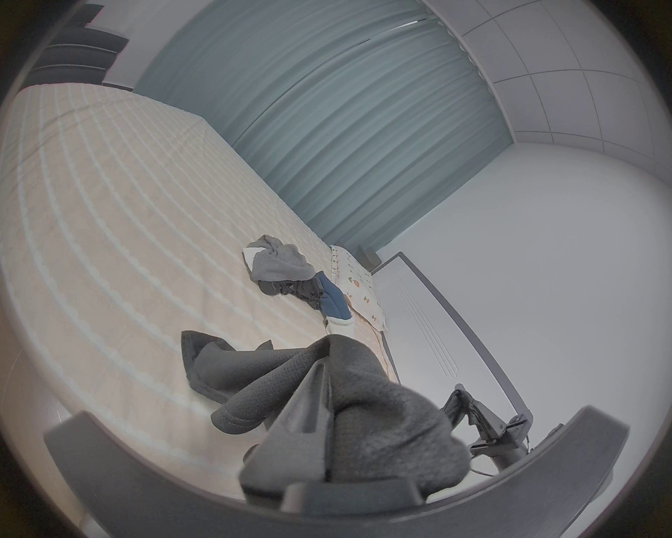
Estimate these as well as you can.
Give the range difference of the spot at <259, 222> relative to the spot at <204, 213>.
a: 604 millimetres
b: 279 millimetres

b

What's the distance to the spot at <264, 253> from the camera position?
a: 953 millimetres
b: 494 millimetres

b

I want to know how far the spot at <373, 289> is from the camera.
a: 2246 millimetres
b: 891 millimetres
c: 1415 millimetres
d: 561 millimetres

c

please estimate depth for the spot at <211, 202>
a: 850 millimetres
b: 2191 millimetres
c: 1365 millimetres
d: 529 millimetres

d

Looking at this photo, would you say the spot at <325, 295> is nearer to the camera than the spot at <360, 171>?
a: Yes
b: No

a

